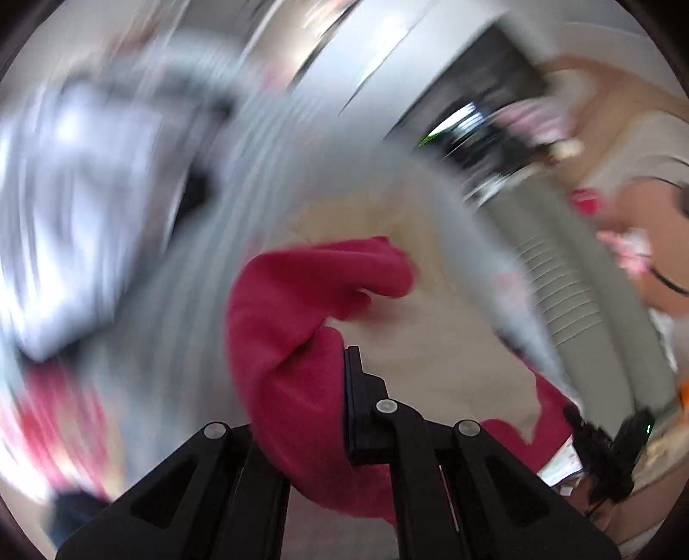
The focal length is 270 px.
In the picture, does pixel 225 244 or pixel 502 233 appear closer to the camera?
pixel 225 244

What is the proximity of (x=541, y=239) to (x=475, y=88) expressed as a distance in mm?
1455

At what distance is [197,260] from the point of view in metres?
0.321

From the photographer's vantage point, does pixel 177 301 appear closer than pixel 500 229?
Yes

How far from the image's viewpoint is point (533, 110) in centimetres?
124.5

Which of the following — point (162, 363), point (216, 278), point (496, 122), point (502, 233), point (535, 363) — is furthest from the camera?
point (496, 122)

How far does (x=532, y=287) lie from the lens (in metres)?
0.968

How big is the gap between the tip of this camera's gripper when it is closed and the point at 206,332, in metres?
0.211

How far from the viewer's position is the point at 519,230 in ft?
3.790

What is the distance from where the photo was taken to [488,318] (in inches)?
26.57

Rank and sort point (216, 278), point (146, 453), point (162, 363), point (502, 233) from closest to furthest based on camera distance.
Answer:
point (146, 453) → point (162, 363) → point (216, 278) → point (502, 233)

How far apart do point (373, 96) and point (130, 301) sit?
201.0 cm

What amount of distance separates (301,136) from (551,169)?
5.193 feet

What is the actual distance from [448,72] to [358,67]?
2.385 ft

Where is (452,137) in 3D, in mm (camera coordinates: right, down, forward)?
(964, -1262, 1874)

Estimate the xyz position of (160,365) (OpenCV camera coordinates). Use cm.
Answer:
(-18.1, 8.0, 21.9)

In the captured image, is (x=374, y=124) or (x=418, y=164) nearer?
(x=418, y=164)

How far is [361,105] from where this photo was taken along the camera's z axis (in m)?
1.650

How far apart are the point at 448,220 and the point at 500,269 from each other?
0.916 ft

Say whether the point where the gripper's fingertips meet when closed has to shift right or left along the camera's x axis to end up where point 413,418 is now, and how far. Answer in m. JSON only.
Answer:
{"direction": "right", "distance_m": 0.024}

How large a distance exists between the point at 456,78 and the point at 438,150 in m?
0.691

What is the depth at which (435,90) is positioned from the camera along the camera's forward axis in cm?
160.5

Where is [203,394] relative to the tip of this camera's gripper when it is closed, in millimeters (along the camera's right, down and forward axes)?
(-137, 75, 100)

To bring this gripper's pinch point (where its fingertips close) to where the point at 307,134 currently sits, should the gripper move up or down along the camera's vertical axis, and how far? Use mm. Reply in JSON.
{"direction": "up", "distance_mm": 490}

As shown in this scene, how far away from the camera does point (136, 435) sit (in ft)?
0.522

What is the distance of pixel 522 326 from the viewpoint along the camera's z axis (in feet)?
2.378

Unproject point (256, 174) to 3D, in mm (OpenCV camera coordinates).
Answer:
(-171, -229, 500)
